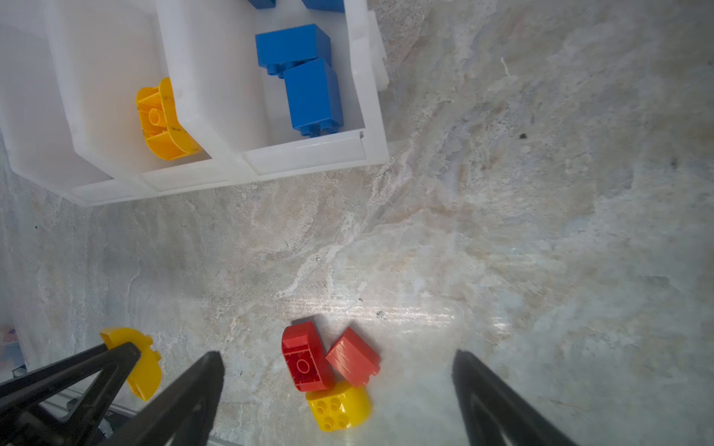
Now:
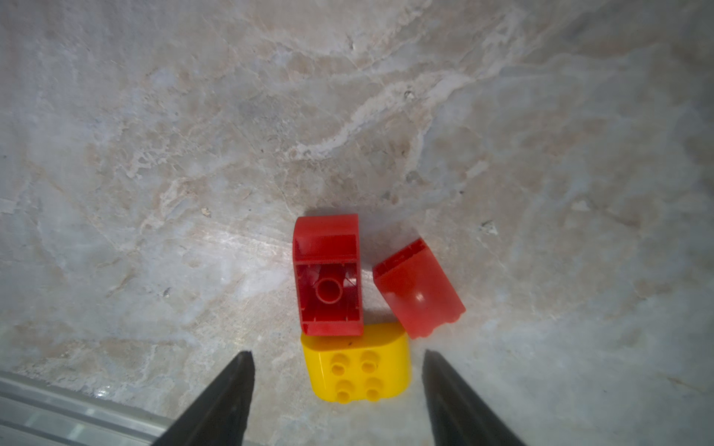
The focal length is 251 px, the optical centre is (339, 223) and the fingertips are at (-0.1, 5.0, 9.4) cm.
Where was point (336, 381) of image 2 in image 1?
[324, 418]
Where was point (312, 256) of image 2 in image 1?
[291, 348]
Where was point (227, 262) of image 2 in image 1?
[263, 354]
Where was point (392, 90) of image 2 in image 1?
[310, 259]
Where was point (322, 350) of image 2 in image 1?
[312, 400]
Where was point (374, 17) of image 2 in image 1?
[292, 231]
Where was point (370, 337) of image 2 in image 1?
[336, 389]
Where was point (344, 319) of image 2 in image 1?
[313, 380]
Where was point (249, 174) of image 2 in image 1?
[262, 308]
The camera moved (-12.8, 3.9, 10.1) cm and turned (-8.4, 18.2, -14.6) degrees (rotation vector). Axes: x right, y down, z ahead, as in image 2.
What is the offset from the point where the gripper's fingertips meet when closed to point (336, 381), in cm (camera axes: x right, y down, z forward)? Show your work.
Match in image 1: (324, 418)
Lens distortion: small
With the camera's turn undone = (324, 418) rotated by (8.4, -18.2, 14.6) degrees = (200, 361)
Parallax in x = 200 − 336 = -136 px
Pixels from centre = 200 − 339 = -139 px
Depth = (focal length × move right − pixels from centre × move ahead) ÷ parallax = (251 × (-12.8) − (-139) × 10.1) ÷ (-136) = (-3212.8 − (-1403.9)) ÷ (-136) = -1808.9 ÷ (-136) = 13.3 cm
Right of the camera ≈ -0.1 cm
Down from the camera ≈ 7.9 cm
Offset = (right, down, depth) − fingertips = (-0.1, 7.9, 13.3) − (-0.1, 5.0, 9.4) = (0.0, 2.9, 3.9) cm
If I closed now, would that point be between the fingertips? no
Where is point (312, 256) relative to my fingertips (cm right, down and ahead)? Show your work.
Match in image 1: (291, 348)
Lens distortion: small
With the camera's turn undone = (291, 348) rotated by (8.4, -18.2, 14.6) degrees = (177, 291)
Parallax in x = 177 − 312 = -135 px
Pixels from centre = 177 − 339 = -162 px
Depth = (focal length × move right − pixels from centre × move ahead) ÷ parallax = (251 × (-12.8) − (-162) × 10.1) ÷ (-135) = (-3212.8 − (-1636.2)) ÷ (-135) = -1576.6 ÷ (-135) = 11.7 cm
Right of the camera = (x − centre x) × depth ÷ focal length = (312 − 339) × 11.7 ÷ 251 = -1.3 cm
Down from the camera = (y − centre y) × depth ÷ focal length = (256 − 223) × 11.7 ÷ 251 = 1.5 cm
Offset = (right, down, depth) − fingertips = (-1.3, 1.5, 11.7) − (-0.1, 5.0, 9.4) = (-1.2, -3.5, 2.3) cm
If I closed now, would that point be between the fingertips? no
